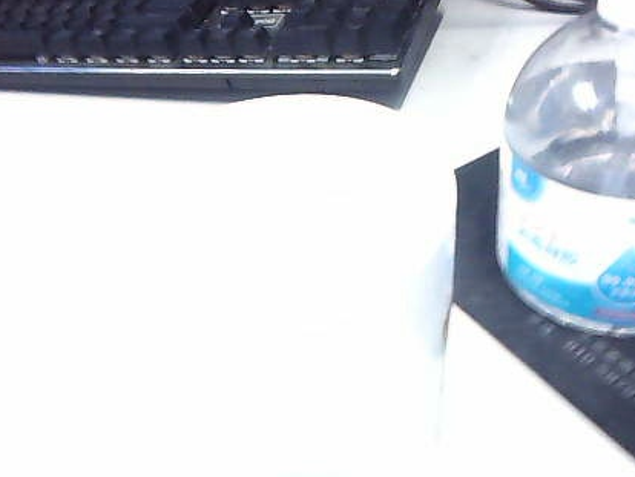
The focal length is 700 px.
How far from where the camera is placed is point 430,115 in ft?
1.30

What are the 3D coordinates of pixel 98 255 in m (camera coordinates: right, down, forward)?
(-0.106, 0.008, 0.338)

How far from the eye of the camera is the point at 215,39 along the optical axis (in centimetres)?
42.6

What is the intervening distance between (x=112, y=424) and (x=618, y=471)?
0.17 metres

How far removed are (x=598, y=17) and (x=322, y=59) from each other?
19.9 cm

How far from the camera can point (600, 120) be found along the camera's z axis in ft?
0.70

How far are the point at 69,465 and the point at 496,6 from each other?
405mm

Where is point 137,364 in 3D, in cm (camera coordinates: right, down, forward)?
(-7.3, 5.1, 28.1)

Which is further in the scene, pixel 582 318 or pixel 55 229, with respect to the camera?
pixel 55 229

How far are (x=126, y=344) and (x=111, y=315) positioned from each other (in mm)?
21

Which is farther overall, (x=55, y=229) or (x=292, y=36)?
(x=292, y=36)

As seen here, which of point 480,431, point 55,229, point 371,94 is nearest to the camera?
point 480,431

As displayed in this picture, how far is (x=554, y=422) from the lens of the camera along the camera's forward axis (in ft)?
0.78

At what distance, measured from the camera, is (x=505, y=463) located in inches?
8.94

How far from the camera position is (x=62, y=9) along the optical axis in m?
0.49

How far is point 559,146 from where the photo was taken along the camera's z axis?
0.22 meters

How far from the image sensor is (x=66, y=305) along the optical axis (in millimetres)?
313
